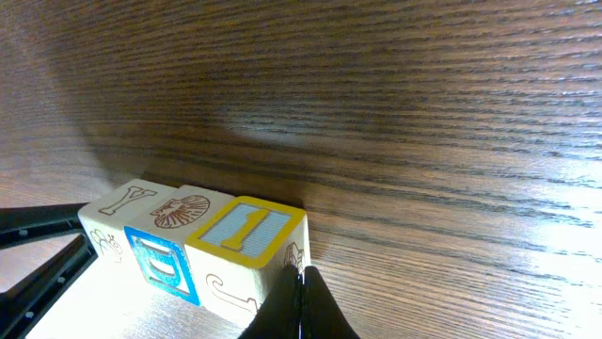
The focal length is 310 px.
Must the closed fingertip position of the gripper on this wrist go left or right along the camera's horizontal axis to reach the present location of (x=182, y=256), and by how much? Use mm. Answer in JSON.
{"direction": "left", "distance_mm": 38}

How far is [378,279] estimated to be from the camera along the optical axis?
10.9 cm

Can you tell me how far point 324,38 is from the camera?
0.260 ft

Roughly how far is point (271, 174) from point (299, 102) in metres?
0.030

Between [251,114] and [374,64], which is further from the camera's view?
[251,114]

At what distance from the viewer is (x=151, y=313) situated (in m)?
0.222

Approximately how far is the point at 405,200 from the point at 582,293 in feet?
0.165

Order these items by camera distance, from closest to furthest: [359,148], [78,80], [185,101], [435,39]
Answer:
1. [435,39]
2. [359,148]
3. [185,101]
4. [78,80]

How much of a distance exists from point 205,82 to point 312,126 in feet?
0.133

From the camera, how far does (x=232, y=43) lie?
0.300 feet

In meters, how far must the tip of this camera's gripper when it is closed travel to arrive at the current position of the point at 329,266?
0.026

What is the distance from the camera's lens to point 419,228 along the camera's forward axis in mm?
92

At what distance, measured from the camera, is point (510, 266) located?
0.279ft

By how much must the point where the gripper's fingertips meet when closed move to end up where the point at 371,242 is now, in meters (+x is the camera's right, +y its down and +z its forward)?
(0.025, -0.010, 0.008)

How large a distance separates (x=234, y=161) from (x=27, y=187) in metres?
0.197

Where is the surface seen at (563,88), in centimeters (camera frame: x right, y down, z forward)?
(5.5, -1.6, 6.3)

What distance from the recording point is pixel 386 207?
9.4 centimetres

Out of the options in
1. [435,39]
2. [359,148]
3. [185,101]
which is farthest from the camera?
[185,101]

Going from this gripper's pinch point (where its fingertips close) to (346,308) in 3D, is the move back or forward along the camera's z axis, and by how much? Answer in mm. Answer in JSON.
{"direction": "forward", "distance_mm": 29}

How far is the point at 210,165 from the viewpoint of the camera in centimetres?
12.0

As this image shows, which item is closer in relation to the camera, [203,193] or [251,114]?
[251,114]

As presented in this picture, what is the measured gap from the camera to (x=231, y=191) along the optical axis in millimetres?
122

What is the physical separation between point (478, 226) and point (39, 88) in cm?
19.7

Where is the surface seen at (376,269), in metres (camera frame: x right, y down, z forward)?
(0.028, 0.036, 0.107)

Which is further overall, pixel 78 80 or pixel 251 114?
pixel 78 80

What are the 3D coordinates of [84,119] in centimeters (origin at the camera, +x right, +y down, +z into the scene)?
(-10.2, -2.4, 14.4)

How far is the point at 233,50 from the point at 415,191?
68mm
